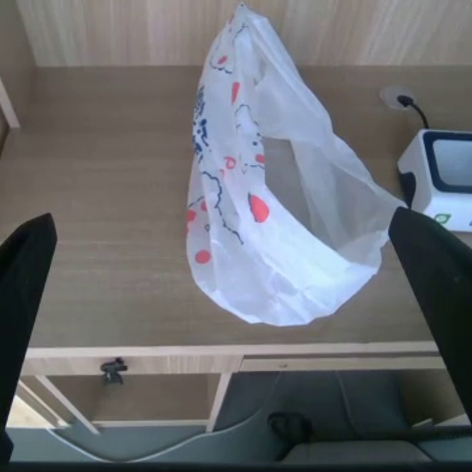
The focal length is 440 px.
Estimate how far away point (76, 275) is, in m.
0.50
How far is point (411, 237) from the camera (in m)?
0.12
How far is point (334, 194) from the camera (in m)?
0.55
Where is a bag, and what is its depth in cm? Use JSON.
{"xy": [255, 255], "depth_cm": 44.0}
